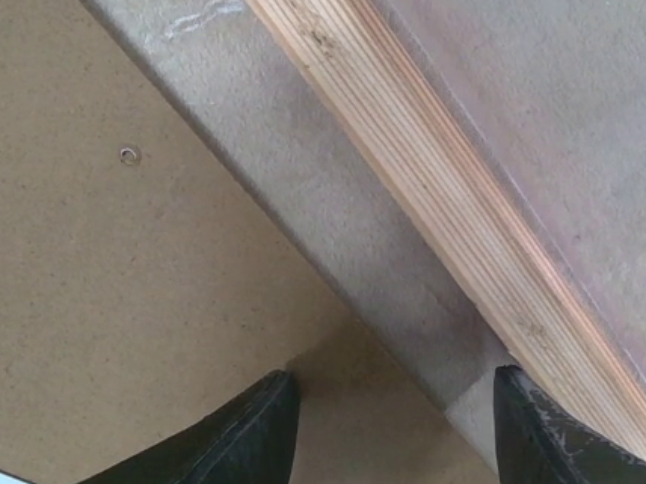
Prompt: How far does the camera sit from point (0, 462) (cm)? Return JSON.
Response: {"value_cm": 16.0}

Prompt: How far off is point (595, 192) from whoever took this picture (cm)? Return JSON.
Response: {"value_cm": 14.4}

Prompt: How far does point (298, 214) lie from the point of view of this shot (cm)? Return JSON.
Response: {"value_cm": 14.9}

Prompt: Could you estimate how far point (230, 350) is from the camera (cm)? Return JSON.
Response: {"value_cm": 15.3}

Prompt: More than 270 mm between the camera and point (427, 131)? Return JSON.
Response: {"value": false}

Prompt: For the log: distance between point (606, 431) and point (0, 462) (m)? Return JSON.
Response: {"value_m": 0.145}

